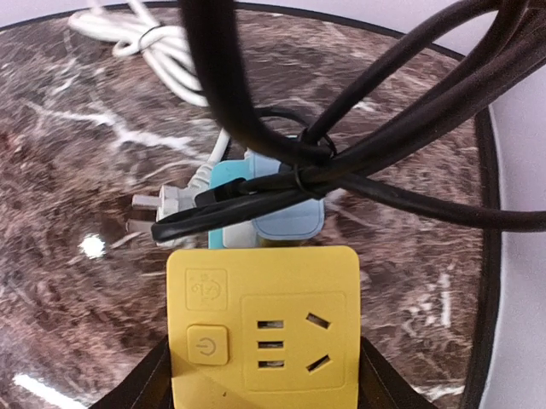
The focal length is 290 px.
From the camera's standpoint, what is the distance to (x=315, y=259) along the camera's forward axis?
0.085m

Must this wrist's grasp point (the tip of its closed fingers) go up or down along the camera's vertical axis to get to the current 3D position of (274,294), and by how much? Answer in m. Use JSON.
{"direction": "up", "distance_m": 0.026}

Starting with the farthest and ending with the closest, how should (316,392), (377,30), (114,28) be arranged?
(377,30) → (114,28) → (316,392)

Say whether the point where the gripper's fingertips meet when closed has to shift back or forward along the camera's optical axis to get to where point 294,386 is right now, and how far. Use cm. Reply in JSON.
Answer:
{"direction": "back", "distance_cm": 1.7}

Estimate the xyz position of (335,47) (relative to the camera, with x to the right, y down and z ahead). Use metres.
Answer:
(0.060, -0.134, 0.219)

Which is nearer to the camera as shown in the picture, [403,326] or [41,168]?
[403,326]

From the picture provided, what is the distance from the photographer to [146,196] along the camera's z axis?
0.183 metres

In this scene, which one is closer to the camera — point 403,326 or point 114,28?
point 403,326

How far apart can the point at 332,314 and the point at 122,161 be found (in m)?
0.174

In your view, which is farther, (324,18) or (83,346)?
(324,18)

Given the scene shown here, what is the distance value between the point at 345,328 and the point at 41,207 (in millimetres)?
223

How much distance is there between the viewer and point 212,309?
0.267 ft

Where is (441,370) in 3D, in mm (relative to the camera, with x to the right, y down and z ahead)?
(125, 117, 158)

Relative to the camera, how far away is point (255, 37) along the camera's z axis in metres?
0.219

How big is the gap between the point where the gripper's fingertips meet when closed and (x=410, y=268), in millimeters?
127

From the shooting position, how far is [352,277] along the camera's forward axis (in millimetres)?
84

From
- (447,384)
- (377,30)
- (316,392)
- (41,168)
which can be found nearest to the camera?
(316,392)

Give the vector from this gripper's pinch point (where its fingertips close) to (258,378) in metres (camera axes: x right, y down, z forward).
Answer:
(-0.002, 0.000, -0.017)

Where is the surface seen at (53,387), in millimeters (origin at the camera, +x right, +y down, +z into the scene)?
(-157, 135, 147)

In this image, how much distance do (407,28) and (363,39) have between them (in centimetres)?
7.1

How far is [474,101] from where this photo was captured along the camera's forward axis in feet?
0.136

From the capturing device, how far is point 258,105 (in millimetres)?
202

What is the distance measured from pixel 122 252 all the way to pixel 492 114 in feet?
1.217

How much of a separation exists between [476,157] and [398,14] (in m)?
0.160

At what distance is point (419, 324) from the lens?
16.7 centimetres

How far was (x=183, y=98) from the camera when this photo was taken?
7.87 inches

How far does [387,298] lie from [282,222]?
119mm
